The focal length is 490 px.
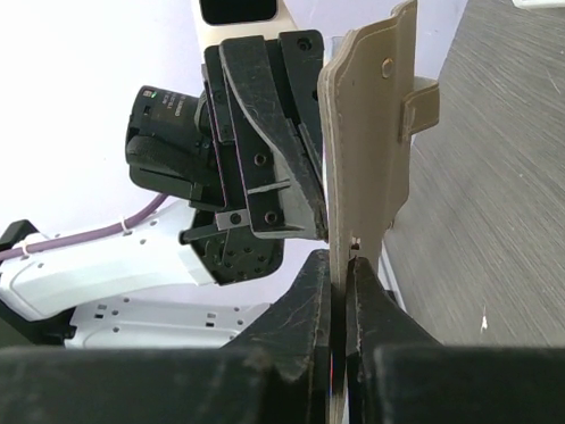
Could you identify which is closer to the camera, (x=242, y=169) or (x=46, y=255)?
(x=242, y=169)

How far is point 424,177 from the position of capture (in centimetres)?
59.1

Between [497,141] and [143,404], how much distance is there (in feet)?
1.498

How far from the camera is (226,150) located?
272mm

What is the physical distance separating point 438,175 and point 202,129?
0.318 m

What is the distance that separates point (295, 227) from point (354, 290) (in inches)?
4.89

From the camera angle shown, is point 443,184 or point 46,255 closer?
point 46,255

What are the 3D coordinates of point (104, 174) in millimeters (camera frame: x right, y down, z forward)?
(-262, -56, 774)

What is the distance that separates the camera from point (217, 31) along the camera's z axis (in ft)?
0.900

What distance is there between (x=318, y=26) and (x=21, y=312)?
0.477 metres

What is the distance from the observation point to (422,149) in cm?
61.6

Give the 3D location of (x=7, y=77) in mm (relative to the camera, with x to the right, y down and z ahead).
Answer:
(-363, -179, 707)

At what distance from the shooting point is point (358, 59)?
11.4 centimetres

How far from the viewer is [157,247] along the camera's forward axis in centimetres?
39.5

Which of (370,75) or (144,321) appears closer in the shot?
(370,75)

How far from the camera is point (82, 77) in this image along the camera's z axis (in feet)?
2.306

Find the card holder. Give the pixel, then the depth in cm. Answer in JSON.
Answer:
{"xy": [367, 148], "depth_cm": 12.8}

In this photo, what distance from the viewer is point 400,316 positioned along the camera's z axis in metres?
0.090
